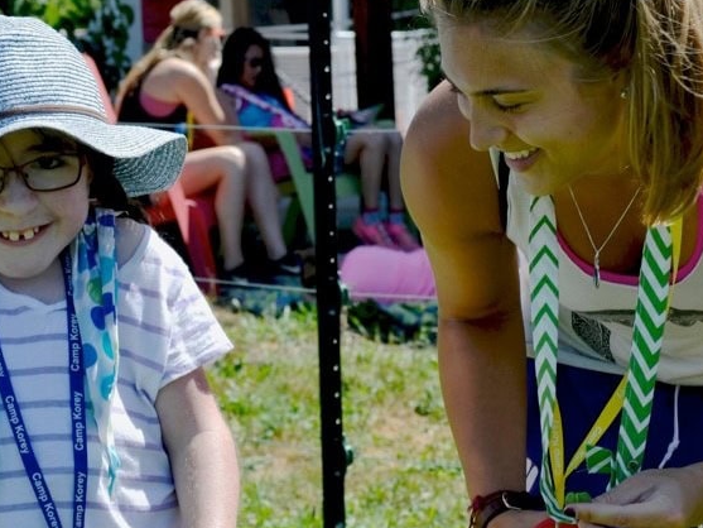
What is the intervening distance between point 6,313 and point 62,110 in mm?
303

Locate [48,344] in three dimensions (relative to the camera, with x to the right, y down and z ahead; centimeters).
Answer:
(-43, 11, 213)

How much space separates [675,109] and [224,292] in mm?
4826

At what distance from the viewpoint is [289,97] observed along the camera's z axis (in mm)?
7308

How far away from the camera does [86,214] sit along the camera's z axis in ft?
7.10

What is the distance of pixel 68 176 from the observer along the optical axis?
2136 millimetres

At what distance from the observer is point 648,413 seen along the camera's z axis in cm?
199

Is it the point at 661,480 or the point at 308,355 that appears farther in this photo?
the point at 308,355

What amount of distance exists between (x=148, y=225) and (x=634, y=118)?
86 cm

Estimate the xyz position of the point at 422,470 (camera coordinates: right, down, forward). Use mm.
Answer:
(205, 600, 4364)

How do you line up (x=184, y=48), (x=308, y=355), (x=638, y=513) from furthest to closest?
(x=184, y=48) → (x=308, y=355) → (x=638, y=513)

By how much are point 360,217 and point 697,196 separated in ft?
15.5

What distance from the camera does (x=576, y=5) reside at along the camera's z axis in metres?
1.73

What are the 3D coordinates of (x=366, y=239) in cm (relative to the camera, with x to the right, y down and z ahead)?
(7, -11, 647)

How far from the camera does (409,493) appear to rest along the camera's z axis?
13.6 ft

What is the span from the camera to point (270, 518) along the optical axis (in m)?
3.87

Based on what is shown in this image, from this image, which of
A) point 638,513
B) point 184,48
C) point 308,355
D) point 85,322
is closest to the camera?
point 638,513

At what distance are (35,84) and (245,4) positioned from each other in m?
6.12

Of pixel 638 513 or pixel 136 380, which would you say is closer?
pixel 638 513

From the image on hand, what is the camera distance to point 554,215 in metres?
2.04

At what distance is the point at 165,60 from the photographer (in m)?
6.56

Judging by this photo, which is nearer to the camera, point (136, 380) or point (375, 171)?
point (136, 380)

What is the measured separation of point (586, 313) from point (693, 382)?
0.62 feet
